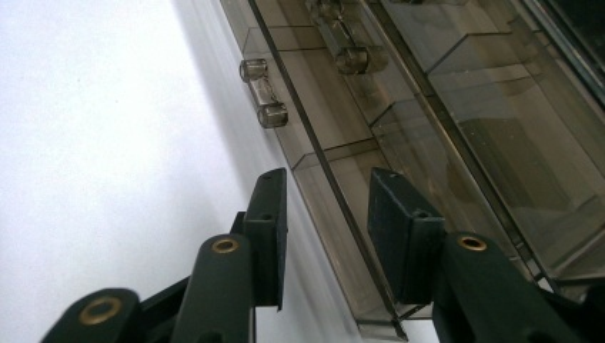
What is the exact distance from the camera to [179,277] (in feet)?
0.391

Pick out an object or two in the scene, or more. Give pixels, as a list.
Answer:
- clear latch (263,93)

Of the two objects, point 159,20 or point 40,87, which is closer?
point 40,87

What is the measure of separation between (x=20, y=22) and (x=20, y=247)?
0.099 metres

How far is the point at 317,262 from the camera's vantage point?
0.141m

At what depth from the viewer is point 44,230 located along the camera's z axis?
0.109 meters

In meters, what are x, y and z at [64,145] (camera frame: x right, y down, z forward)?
(-0.094, -0.011, 0.122)

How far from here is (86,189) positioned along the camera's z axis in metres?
0.119

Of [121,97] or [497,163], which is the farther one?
[121,97]

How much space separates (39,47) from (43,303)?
10.6 centimetres

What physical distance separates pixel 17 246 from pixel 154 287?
47 mm

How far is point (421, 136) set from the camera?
111mm

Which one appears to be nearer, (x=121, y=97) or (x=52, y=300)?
(x=52, y=300)

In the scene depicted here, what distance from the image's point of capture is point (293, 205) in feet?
0.485

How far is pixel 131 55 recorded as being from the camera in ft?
0.483

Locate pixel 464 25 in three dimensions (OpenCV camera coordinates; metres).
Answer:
(0.048, -0.044, 0.091)

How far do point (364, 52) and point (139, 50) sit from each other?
0.354 ft

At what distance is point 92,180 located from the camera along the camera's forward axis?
0.121 metres
